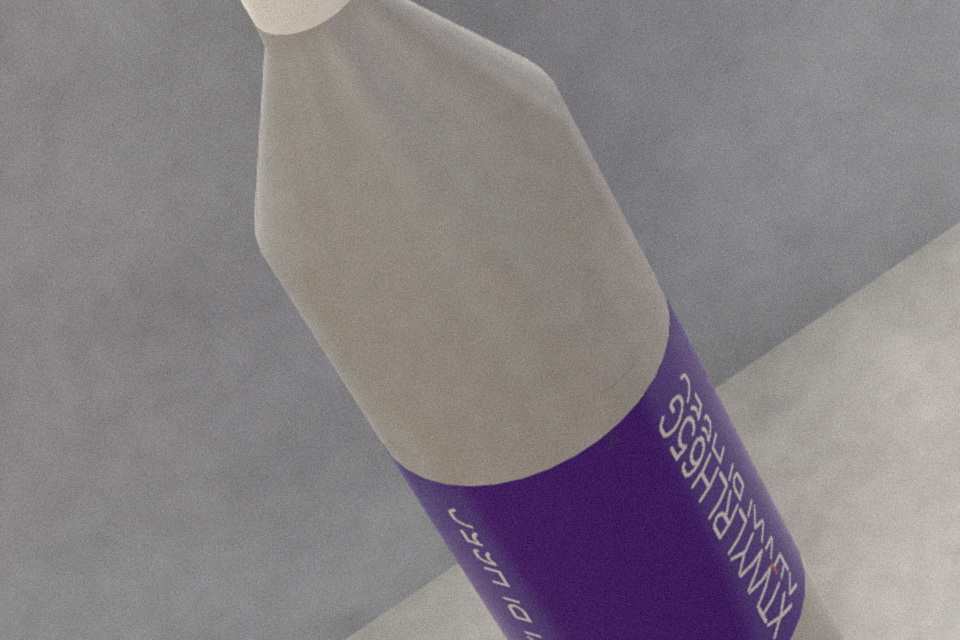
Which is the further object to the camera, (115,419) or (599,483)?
(115,419)

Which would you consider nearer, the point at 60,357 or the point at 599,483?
the point at 599,483

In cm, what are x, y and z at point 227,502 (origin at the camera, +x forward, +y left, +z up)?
(101.9, 7.9, -5.7)

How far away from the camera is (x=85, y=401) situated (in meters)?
0.98

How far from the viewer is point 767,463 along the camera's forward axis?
41.27 inches

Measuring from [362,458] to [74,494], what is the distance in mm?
96

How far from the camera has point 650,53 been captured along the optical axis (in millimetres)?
998

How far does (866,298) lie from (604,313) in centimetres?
25.5

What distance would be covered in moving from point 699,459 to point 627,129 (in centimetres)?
15.5

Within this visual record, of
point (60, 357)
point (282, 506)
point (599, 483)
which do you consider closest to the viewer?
point (599, 483)

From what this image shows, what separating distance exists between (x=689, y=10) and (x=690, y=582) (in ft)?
0.63

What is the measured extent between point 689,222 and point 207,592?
0.19 metres

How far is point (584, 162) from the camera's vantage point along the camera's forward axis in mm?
838

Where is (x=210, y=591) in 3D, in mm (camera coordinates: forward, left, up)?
(1035, 86, -87)

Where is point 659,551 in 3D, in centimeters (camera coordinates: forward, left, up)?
(89.0, -4.9, -6.4)

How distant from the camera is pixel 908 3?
103.0cm

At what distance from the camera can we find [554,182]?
2.692 feet

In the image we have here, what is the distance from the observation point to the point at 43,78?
912 millimetres

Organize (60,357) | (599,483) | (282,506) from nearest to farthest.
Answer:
(599,483) → (60,357) → (282,506)

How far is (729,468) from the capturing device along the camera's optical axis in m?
0.91

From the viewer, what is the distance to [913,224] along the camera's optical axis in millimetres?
1081

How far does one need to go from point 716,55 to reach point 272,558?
0.21m
